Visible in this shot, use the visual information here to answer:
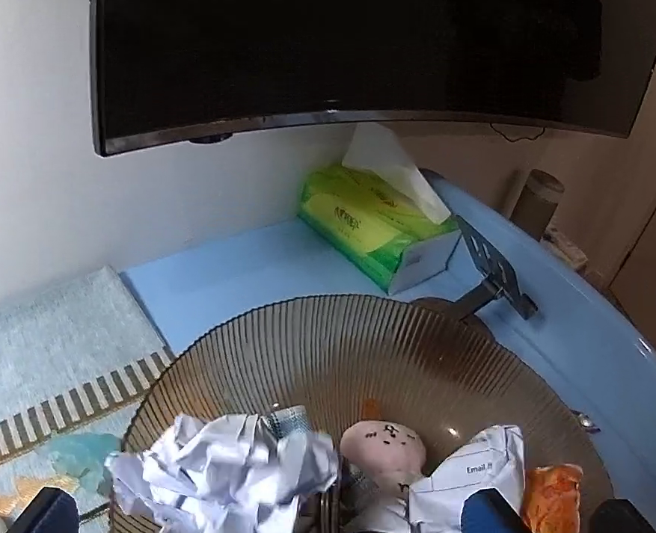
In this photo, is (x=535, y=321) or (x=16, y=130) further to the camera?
(x=535, y=321)

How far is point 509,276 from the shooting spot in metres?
0.33

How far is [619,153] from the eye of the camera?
1.25m

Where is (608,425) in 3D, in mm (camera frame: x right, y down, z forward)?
(257, 125, 340)

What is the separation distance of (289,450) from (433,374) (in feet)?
0.56

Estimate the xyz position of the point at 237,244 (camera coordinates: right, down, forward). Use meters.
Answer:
(-0.081, -0.021, 0.413)

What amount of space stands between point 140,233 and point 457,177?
17.62 inches

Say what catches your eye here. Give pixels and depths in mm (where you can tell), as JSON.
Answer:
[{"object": "green tissue box", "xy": [369, 219], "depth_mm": 399}, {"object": "plush doll", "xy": [384, 451], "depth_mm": 239}, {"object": "brown ribbed glass bowl", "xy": [347, 339]}, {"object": "phone stand", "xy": [489, 279], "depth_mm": 359}, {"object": "smaller folded paper", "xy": [482, 473], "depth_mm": 193}, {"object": "orange snack packet", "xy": [553, 503], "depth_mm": 184}]

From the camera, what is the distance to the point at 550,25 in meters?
0.36

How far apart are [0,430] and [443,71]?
38.2cm

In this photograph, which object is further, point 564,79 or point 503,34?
point 564,79

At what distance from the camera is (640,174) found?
169.4cm

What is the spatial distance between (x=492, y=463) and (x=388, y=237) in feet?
0.73

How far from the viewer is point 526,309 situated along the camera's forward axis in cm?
35.0

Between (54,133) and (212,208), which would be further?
(212,208)

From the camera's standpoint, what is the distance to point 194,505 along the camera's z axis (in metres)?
0.14

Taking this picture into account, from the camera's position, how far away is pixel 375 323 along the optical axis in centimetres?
28.8

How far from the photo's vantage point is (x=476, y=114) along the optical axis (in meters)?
0.36
